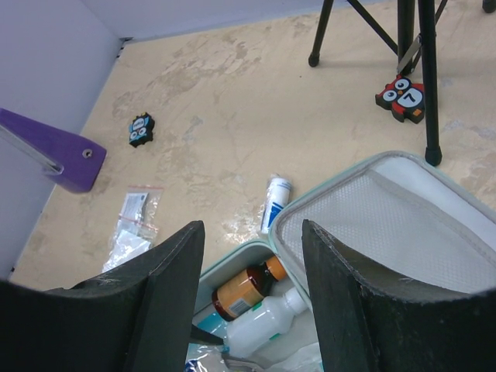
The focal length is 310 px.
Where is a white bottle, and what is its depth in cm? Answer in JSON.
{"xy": [269, 319], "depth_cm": 34.7}
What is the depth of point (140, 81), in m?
0.728
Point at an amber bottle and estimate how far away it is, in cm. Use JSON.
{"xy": [250, 286], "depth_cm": 36.9}
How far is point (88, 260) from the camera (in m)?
0.570
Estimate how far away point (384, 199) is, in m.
0.349
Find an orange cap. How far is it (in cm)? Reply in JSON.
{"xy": [277, 273], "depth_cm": 37.3}
